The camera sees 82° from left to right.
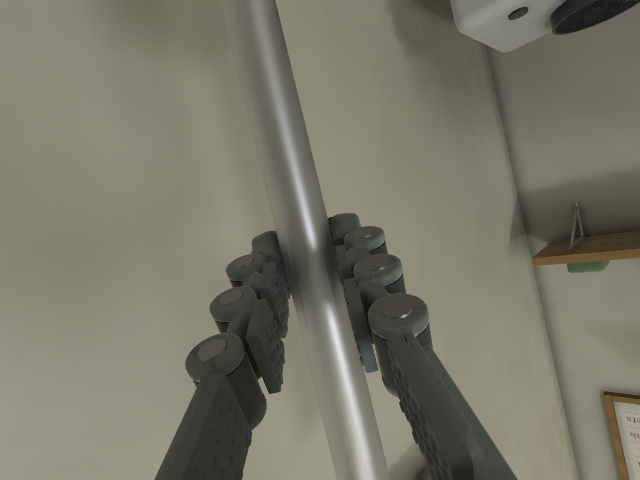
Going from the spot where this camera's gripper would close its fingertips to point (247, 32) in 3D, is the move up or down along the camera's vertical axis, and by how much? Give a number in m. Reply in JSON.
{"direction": "up", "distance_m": 0.088}

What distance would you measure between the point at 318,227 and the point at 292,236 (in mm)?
11

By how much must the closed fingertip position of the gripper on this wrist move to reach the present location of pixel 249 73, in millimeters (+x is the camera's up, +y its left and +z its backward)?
(73, 23, 9)

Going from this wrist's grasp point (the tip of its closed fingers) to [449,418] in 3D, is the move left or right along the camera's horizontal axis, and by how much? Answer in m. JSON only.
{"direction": "right", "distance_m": 0.026}

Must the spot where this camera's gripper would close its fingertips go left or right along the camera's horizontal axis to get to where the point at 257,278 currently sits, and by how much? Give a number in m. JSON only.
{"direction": "left", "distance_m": 0.018}

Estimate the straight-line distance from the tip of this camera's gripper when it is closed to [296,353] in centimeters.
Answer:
30.1

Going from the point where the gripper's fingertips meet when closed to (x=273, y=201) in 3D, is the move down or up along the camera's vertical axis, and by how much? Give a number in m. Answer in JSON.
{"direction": "up", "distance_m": 0.025}

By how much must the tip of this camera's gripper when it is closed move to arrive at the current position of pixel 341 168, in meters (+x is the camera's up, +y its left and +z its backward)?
(0.112, -0.034, -0.374)

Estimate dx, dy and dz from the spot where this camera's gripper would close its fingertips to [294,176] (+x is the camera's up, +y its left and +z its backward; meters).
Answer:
(0.034, 0.006, 0.009)

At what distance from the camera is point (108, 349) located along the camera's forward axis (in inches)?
11.63

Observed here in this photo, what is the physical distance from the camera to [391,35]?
0.67 metres

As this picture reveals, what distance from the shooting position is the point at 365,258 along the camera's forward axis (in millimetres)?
119

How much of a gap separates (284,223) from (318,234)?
1.4 centimetres

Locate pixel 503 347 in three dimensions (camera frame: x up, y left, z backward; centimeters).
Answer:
(-24.0, -41.0, -82.4)

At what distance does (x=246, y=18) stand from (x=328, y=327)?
121mm

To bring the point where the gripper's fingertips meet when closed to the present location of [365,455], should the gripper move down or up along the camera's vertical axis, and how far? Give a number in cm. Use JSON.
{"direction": "down", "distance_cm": 7.4}

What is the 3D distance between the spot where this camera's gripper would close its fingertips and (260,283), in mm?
32

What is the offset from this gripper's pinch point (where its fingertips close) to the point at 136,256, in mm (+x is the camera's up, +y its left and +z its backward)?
(-4, 155, -170)

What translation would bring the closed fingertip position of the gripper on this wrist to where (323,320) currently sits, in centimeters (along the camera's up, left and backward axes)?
(-2.1, -0.5, 0.7)

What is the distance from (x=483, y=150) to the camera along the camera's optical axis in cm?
90.1
